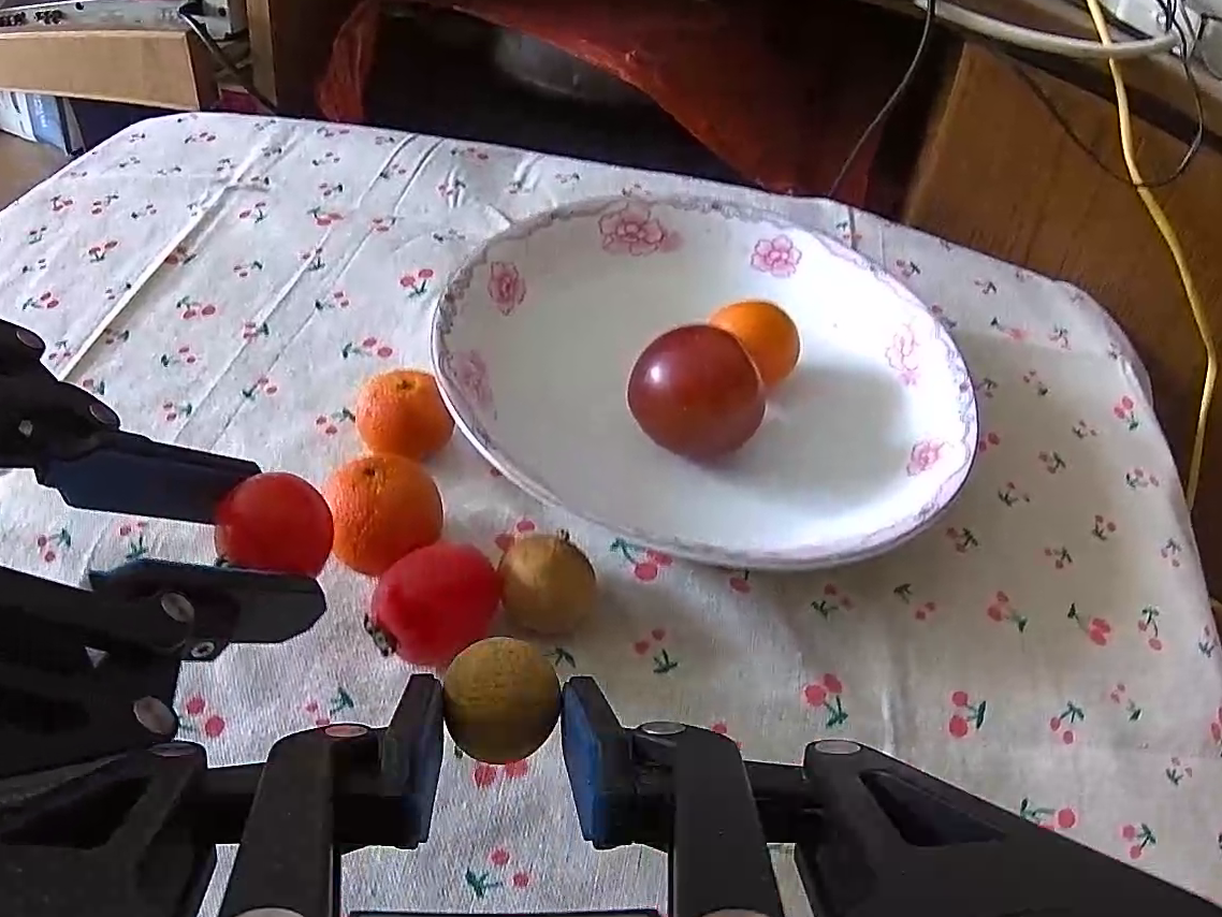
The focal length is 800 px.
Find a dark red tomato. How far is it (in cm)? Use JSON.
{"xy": [268, 523], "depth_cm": 16.8}
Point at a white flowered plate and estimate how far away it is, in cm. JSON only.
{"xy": [543, 324], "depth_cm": 27.7}
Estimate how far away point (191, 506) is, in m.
0.18
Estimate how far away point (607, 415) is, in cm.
25.4
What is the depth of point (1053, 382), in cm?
27.7
